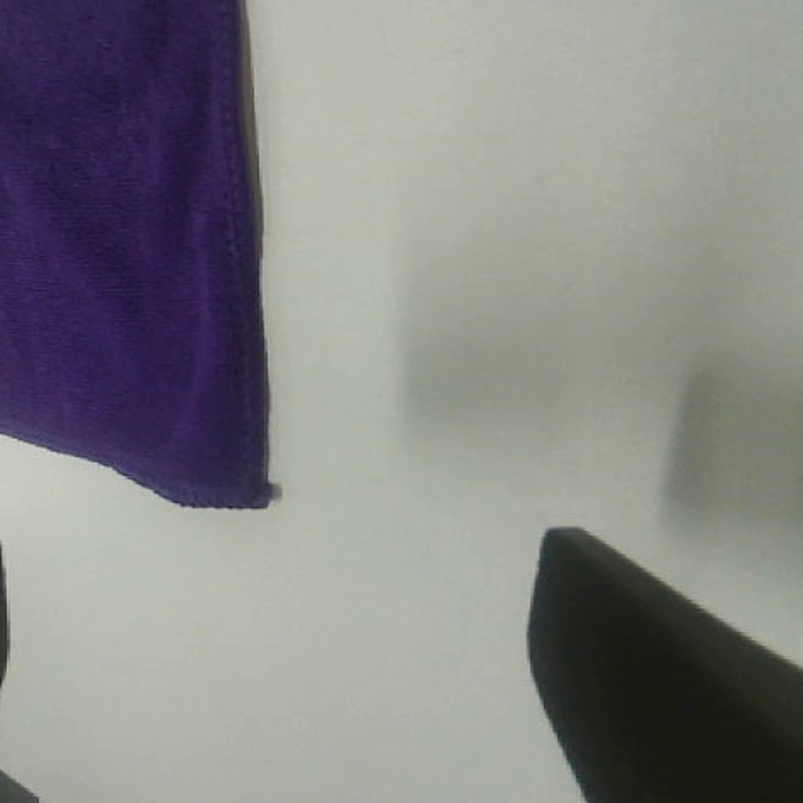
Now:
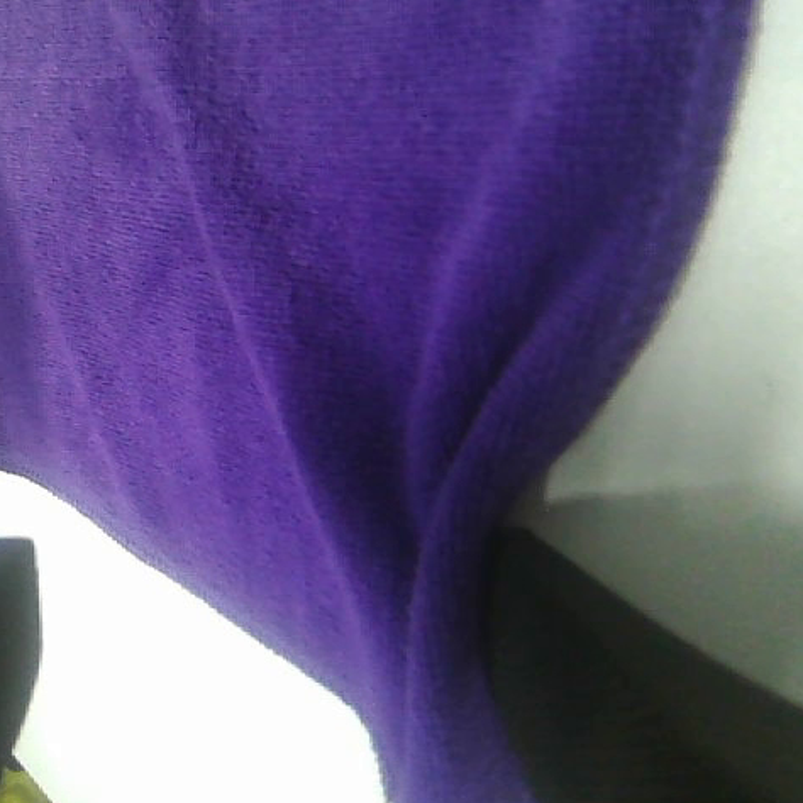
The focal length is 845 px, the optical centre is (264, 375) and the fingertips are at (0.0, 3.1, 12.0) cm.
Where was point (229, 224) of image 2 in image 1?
[11, 128]
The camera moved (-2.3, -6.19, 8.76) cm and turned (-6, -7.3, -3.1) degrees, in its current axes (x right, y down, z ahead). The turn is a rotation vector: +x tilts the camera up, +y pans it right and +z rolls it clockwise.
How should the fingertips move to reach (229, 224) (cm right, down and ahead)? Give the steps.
Same point in image 1: (11, 128)
Lens distortion: small
With the camera's turn undone = (11, 128) rotated by (6, 7.3, 3.1) degrees = (134, 27)
Shift in y = 27 - 224 = -197 px
Pixels from centre = 27 - 375 = -348 px
Depth = (focal length × move down - pixels from centre × move ahead) / shift = (845 × (-6.19) - (-348) × 8.76) / (-197) = (-5230.55 - (-3048.48)) / (-197) = -2182.07 / (-197) = 11.1 cm
Right of the camera = (x - centre x) × depth / focal length = (229 - 264) × 11.1 / 845 = -0.5 cm
Down from the camera = (y - centre y) × depth / focal length = (224 - 375) × 11.1 / 845 = -2.0 cm
Offset = (right, down, depth) - fingertips = (-0.5, -2.0, 11.1) - (0.0, 3.1, 12.0) = (-0.5, -5.1, -0.9) cm
If I closed now, would that point be between the fingertips? no
